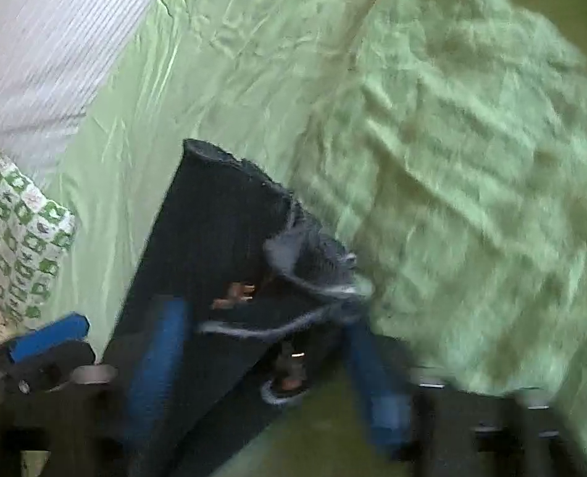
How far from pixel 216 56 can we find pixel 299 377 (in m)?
0.289

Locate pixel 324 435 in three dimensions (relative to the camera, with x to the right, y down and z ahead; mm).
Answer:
(12, 70, 122)

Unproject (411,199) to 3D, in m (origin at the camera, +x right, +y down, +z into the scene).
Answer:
(0.039, -0.012, 0.122)

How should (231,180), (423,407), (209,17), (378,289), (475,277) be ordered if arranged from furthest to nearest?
(209,17) → (231,180) → (378,289) → (475,277) → (423,407)

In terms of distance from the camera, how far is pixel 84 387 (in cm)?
7.1

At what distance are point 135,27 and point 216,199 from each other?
0.543 metres

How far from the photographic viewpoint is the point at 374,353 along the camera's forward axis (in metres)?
0.096

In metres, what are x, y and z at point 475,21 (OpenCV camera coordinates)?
(0.068, -0.076, 0.109)

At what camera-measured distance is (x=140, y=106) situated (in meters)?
0.475

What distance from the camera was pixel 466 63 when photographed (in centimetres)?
11.2

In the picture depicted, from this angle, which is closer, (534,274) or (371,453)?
(534,274)

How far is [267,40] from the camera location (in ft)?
0.800

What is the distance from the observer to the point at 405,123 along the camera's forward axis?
129 millimetres

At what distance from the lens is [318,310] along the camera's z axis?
0.371 feet

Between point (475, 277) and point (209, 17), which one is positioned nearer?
point (475, 277)

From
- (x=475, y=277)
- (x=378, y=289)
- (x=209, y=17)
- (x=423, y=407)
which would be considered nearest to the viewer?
(x=423, y=407)

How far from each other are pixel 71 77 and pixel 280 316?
62.6 centimetres

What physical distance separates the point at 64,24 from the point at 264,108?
0.515 meters

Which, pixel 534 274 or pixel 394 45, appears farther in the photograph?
pixel 394 45

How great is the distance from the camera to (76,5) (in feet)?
1.505

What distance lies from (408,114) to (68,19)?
617mm

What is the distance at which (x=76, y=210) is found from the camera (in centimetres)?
57.2

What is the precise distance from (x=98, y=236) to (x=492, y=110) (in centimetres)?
52.7
